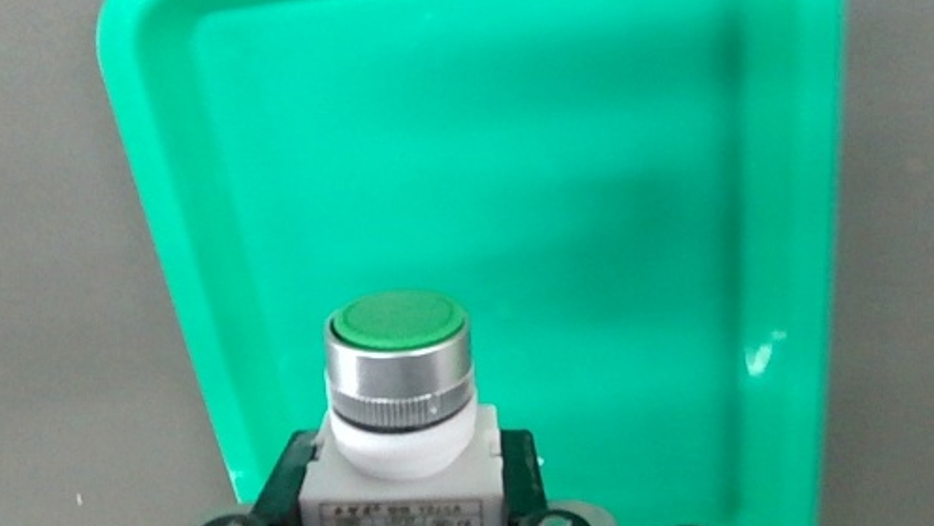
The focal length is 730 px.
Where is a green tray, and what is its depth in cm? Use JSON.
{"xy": [552, 108], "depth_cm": 29.2}
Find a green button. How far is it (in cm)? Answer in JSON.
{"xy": [402, 319], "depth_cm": 14.5}
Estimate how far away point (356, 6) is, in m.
0.279
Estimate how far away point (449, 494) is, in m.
0.132
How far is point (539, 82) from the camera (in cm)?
28.8
